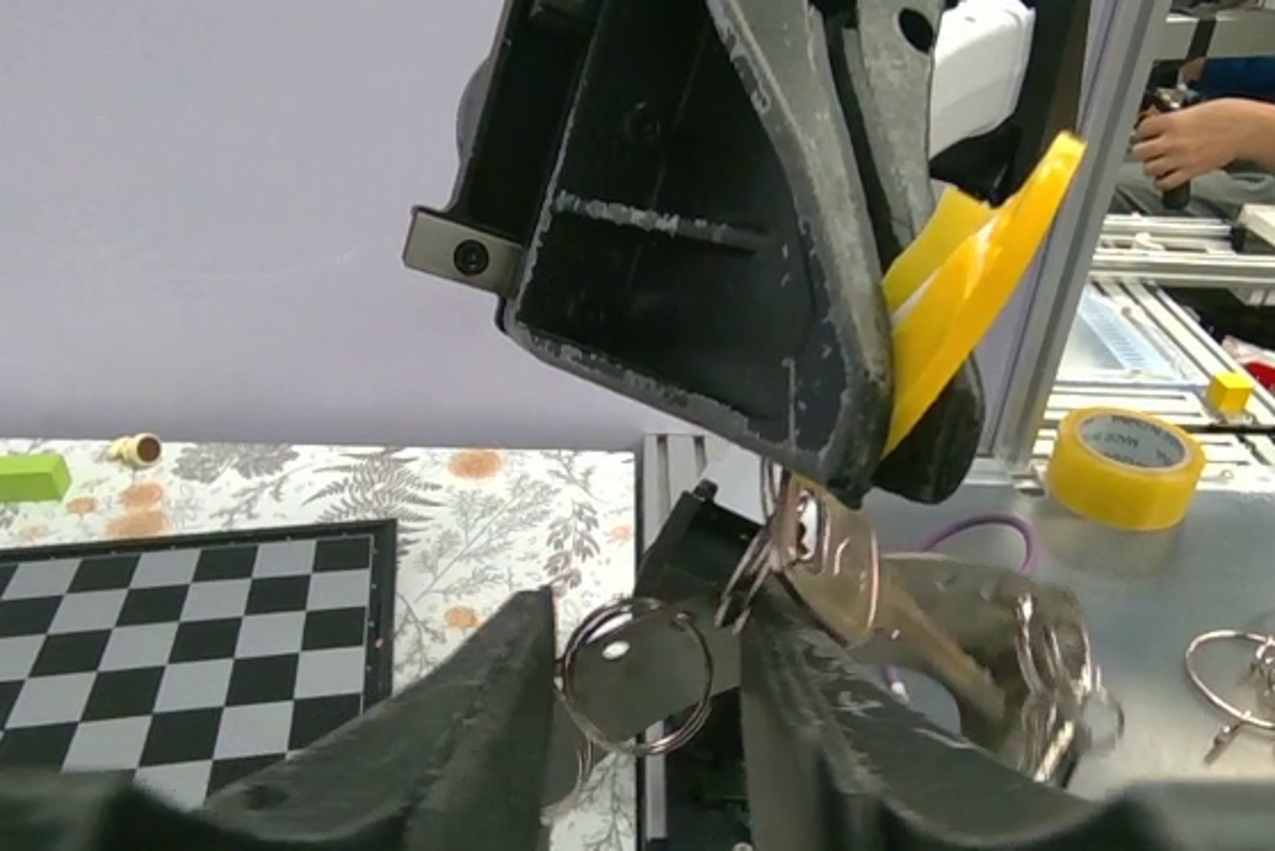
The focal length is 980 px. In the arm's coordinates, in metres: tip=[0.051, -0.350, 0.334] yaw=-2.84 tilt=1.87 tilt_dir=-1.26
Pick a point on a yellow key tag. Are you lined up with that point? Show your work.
Yellow key tag: pixel (954, 277)
Where the gripper would land if lowered vertically: (658, 615)
Gap right in the picture ≈ 0.025 m
Gap up in the picture ≈ -0.028 m, after correcting for the viewing angle (in raw pixels, the point is above the landing spot)
Picture right, in the arm's axes = (cos(yaw), sin(yaw)) = (cos(-2.84), sin(-2.84)) = (-0.955, -0.297)
Picture up, in the arm's axes = (-sin(yaw), cos(yaw)) = (0.297, -0.955)
Move = gap right × picture right + gap up × picture up = 0.025 × (-0.955, -0.297) + (-0.028) × (0.297, -0.955) = (-0.032, 0.019) m
Target = tip + move = (0.051, -0.350) + (-0.032, 0.019) = (0.019, -0.331) m
Length of the move = √((-0.032)² + 0.019²) = 0.037 m
Lined up (within 0.02 m)? 0.037 ≥ 0.02, so no
